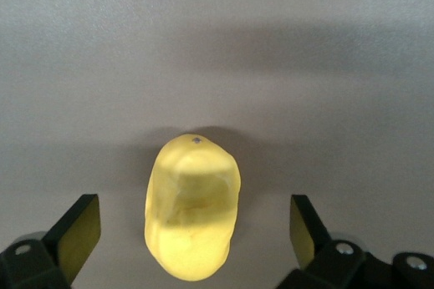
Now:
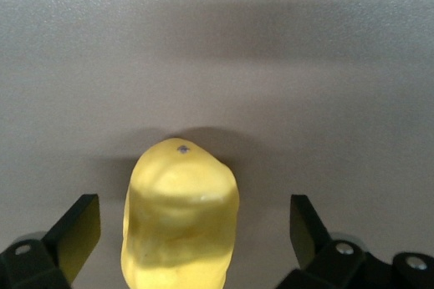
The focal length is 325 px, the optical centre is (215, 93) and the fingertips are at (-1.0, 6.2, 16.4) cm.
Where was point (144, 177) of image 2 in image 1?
[166, 160]
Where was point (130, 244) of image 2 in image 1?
[155, 214]
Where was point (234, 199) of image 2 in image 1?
[237, 181]
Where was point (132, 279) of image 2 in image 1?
[155, 245]
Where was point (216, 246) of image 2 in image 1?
[222, 215]
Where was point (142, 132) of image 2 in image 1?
[161, 130]
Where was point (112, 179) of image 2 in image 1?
[135, 168]
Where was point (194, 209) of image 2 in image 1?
[206, 185]
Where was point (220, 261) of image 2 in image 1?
[225, 229]
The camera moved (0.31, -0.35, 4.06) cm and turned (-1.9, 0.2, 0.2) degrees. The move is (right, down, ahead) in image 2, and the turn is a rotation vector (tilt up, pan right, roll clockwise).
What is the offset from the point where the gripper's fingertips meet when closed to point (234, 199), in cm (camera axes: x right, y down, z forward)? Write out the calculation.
In image 1: (237, 181)
Lens distortion: small
Without the rotation = (237, 181) rotated by (1.9, -0.2, -0.2) degrees = (236, 169)
Shift in y = 169 - 199 = -30 px
Pixels from centre = 169 - 93 = 76 px
Depth = (focal length · move down - pixels from centre · move ahead) / shift = (325 · (-0.35) - 76 · 4.06) / (-30) = (-113.75 - 308.56) / (-30) = -422.31 / (-30) = 14.1 cm
Right of the camera = (x - centre x) · depth / focal length = (234 - 215) · 14.1 / 325 = 0.8 cm
Down from the camera = (y - centre y) · depth / focal length = (199 - 93) · 14.1 / 325 = 4.6 cm
Offset = (right, down, depth) - fingertips = (0.8, 4.6, 14.1) - (-1.0, 6.2, 16.4) = (1.8, -1.6, -2.3) cm
Is that point where the fingertips would close? maybe
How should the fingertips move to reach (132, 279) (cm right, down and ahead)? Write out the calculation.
In image 1: (155, 245)
Lens distortion: small
Without the rotation = (155, 245) rotated by (1.9, -0.2, -0.2) degrees = (155, 232)
Shift in y = 232 - 279 = -47 px
Pixels from centre = 232 - 93 = 139 px
Depth = (focal length · move down - pixels from centre · move ahead) / shift = (325 · (-0.35) - 139 · 4.06) / (-47) = (-113.75 - 564.34) / (-47) = -678.09 / (-47) = 14.4 cm
Right of the camera = (x - centre x) · depth / focal length = (132 - 215) · 14.4 / 325 = -3.7 cm
Down from the camera = (y - centre y) · depth / focal length = (279 - 93) · 14.4 / 325 = 8.2 cm
Offset = (right, down, depth) - fingertips = (-3.7, 8.2, 14.4) - (-1.0, 6.2, 16.4) = (-2.7, 2.0, -2.0) cm
Is that point where the fingertips would close? no
